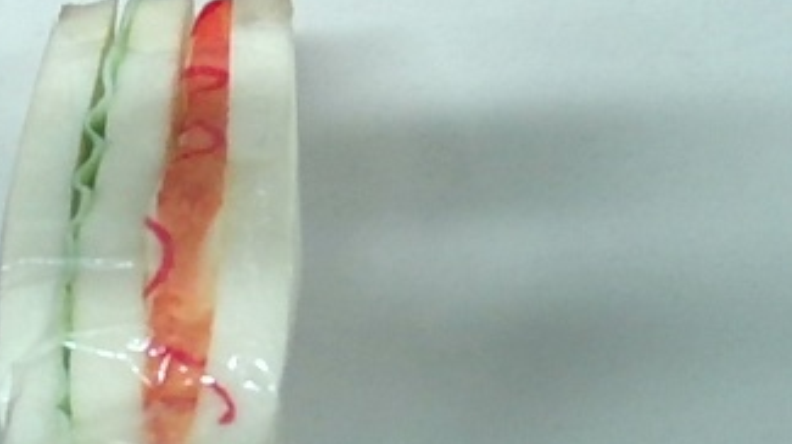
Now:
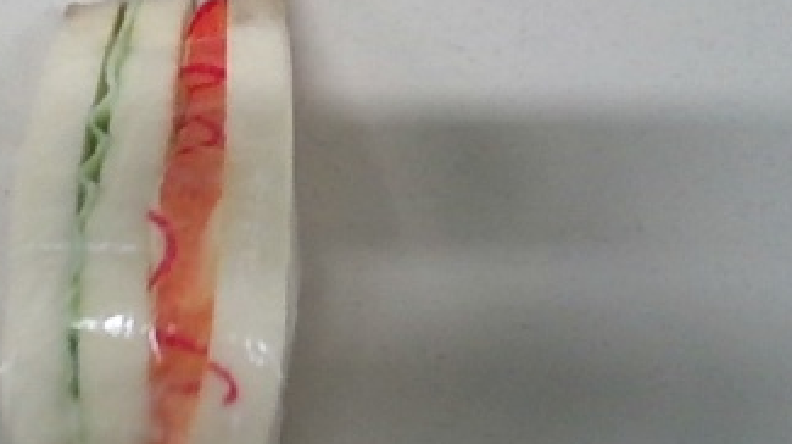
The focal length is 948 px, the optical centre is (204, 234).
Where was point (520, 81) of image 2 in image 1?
[737, 73]
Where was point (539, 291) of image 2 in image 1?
[757, 234]
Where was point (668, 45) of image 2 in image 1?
out of view
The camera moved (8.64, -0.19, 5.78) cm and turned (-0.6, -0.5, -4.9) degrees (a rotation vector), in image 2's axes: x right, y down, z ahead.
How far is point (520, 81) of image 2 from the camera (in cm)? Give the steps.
In image 1: (737, 73)
Lens distortion: small
With the camera's turn undone = (737, 73) rotated by (0.6, 0.5, 4.9) degrees = (761, 109)
Shift in x = 761 - 520 = 241 px
Pixels from centre = 761 - 204 = 557 px
Depth = (focal length · move right - pixels from centre · move ahead) / shift = (948 · 8.64 - 557 · 5.78) / 241 = (8190.72 - 3219.46) / 241 = 4971.26 / 241 = 20.6 cm
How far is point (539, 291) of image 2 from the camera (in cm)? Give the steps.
In image 1: (757, 234)
Lens distortion: small
With the camera's turn undone = (757, 234) rotated by (0.6, 0.5, 4.9) degrees = (766, 272)
Shift in x = 766 - 539 = 227 px
Pixels from centre = 766 - 204 = 562 px
Depth = (focal length · move right - pixels from centre · move ahead) / shift = (948 · 8.64 - 562 · 5.78) / 227 = (8190.72 - 3248.36) / 227 = 4942.36 / 227 = 21.8 cm
